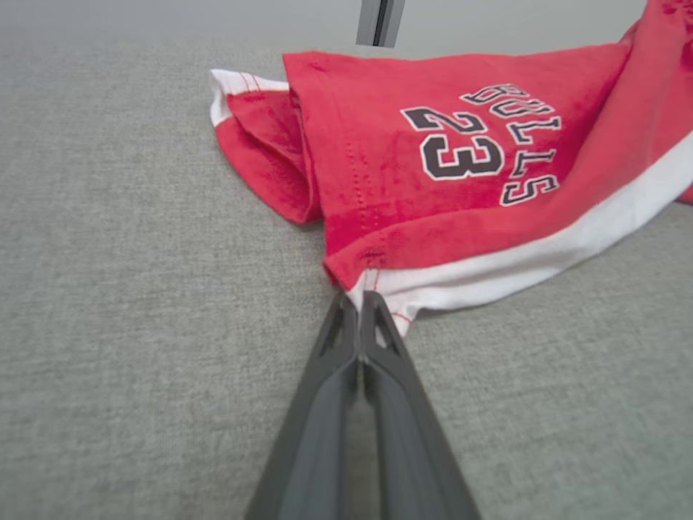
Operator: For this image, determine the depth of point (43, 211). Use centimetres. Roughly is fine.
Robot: 12 centimetres
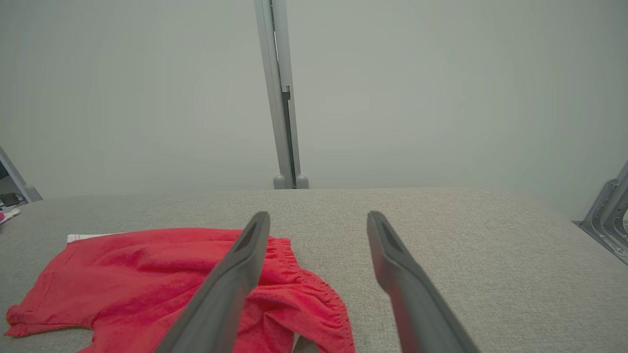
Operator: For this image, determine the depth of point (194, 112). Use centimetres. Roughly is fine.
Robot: 69 centimetres
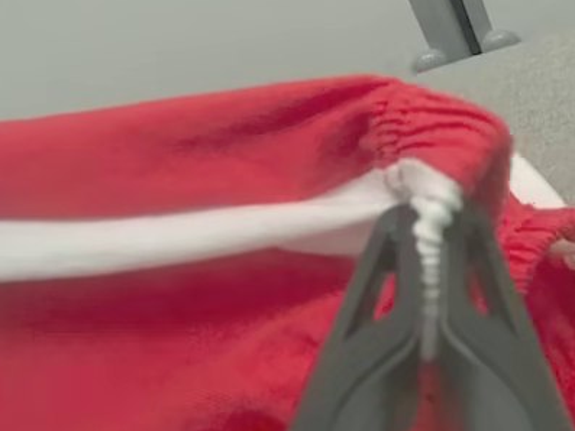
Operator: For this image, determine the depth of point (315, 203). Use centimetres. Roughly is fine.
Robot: 13 centimetres
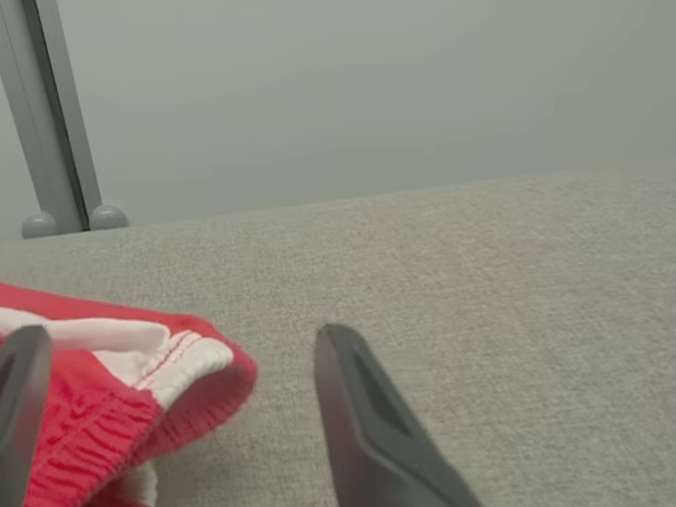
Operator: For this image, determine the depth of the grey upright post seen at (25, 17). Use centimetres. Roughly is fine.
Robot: 57 centimetres
